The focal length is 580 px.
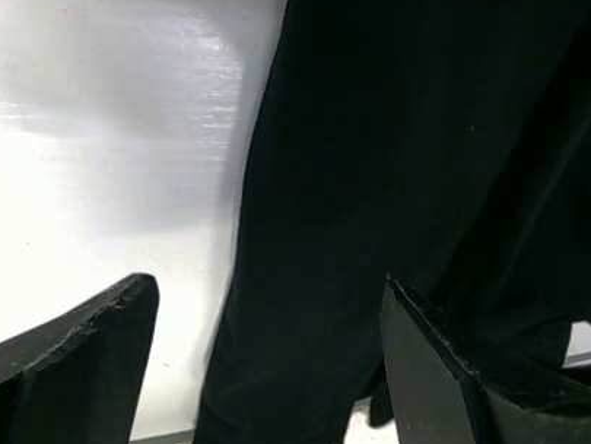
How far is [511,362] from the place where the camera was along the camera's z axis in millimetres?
90

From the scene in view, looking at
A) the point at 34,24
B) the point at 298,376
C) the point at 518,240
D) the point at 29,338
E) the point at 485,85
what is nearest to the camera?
the point at 29,338

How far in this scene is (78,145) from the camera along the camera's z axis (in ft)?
0.53

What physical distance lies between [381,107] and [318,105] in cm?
1.9

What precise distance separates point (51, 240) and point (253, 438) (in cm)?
16.2

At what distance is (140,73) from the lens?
0.498 ft

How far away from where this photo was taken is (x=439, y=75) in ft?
0.56

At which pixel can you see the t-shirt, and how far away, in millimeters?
[479,88], 179 millimeters

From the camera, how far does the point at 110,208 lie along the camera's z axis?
0.600 feet

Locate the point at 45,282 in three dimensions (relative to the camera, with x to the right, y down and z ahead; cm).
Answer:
(-8.7, 2.1, 19.8)

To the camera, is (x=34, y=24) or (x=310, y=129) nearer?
(x=34, y=24)

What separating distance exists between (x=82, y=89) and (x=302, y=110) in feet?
0.20

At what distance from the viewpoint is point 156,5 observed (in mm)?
140

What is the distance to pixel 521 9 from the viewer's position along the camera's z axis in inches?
6.46

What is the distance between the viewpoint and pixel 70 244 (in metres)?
0.19

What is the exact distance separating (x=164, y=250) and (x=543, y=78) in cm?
14.0

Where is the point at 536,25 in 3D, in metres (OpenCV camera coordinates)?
(0.071, -0.058, 0.169)

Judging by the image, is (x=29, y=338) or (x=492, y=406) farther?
(x=29, y=338)
